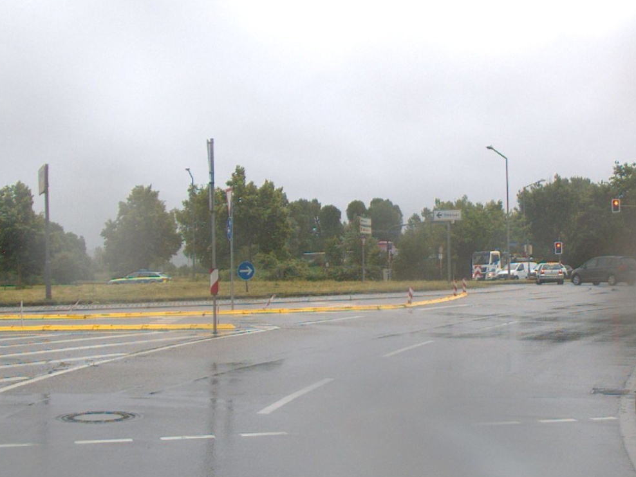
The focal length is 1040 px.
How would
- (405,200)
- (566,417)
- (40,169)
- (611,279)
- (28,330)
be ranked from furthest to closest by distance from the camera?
(611,279), (405,200), (40,169), (28,330), (566,417)

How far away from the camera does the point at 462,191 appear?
45.1 meters

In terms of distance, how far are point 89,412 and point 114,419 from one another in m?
0.55

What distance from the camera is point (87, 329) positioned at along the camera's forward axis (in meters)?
21.9

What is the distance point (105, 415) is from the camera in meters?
10.0

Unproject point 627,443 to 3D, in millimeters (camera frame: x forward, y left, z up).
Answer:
(8693, -2642, -1675)

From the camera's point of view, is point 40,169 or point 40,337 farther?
point 40,169

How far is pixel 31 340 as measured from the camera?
19.5 metres

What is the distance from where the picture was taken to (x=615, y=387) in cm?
1227

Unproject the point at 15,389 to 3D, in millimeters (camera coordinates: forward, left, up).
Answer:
(12403, 3532, -1684)

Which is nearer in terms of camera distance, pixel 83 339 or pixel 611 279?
pixel 83 339

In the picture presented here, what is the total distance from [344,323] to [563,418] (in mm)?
13484

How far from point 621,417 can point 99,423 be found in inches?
199

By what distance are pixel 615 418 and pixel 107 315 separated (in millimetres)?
18441

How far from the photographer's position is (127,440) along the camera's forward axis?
8.80m

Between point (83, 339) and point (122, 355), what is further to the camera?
point (83, 339)

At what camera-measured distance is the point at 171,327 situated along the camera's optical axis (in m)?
22.0

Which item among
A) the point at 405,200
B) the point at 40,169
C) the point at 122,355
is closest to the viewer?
the point at 122,355

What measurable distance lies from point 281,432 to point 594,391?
15.8 ft

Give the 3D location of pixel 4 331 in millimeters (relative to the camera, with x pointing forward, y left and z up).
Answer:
(21756, 6399, -1813)

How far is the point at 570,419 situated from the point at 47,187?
24911 millimetres

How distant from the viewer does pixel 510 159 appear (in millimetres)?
44838

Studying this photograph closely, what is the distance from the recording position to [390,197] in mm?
45226
